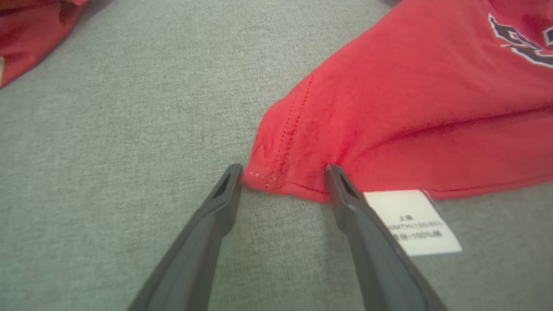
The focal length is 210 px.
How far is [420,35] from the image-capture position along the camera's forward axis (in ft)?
0.399

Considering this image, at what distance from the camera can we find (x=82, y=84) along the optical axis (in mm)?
124

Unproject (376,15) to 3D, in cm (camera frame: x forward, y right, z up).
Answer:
(17.5, 8.5, 12.9)

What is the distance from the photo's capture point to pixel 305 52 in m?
0.143

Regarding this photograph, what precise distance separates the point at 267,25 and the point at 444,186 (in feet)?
0.521

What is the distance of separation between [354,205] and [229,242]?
0.053 meters

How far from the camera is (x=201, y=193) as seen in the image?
0.097 meters

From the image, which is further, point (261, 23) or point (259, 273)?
point (261, 23)

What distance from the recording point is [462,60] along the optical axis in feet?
0.405

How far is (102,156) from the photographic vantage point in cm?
10.2

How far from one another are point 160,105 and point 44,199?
0.070 metres

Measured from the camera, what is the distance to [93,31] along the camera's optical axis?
15.3 cm

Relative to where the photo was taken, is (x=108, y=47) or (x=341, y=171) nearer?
(x=341, y=171)

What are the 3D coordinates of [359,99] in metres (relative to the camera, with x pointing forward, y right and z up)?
(0.113, 0.045, 0.036)

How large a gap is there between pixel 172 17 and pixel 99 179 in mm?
140

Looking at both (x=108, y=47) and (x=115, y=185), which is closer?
(x=115, y=185)

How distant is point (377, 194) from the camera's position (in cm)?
10.2

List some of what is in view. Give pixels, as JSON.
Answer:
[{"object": "small white label", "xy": [412, 222]}]
